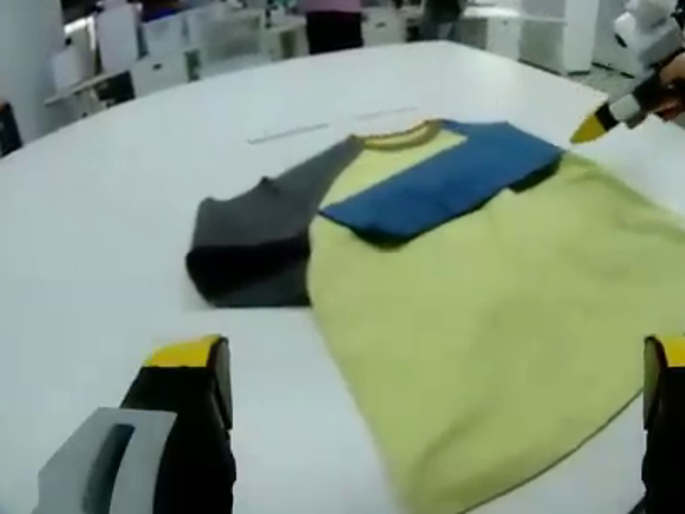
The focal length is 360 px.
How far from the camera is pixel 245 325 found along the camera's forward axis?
26.0 centimetres

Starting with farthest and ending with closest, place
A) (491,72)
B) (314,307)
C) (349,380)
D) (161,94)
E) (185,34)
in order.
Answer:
(185,34) → (161,94) → (491,72) → (314,307) → (349,380)

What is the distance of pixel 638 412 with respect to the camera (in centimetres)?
15.0

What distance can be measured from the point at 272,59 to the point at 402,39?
39.71 inches

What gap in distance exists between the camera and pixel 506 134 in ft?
1.413

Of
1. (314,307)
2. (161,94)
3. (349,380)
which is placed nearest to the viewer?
(349,380)

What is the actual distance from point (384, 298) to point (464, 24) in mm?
3076

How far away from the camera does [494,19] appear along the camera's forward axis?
227.8cm

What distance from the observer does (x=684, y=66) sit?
0.183 m

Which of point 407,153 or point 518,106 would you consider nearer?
point 407,153

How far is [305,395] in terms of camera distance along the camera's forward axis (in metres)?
0.214

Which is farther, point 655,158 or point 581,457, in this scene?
point 655,158

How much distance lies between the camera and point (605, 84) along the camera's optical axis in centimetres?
295.3

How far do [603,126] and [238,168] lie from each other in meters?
0.450

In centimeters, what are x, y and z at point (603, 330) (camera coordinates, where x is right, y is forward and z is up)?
(17.7, 19.9, -6.2)

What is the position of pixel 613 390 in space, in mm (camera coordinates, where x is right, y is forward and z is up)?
(160, 166, -96)

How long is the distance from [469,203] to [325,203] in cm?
14.3

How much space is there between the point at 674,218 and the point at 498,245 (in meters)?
0.220

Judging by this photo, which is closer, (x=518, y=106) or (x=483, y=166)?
(x=483, y=166)

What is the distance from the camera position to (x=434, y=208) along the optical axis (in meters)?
0.322

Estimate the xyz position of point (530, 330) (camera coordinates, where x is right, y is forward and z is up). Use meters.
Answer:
(0.123, 0.214, -0.055)

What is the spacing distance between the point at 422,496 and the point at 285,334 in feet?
0.465

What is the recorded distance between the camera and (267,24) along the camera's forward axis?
191.9cm
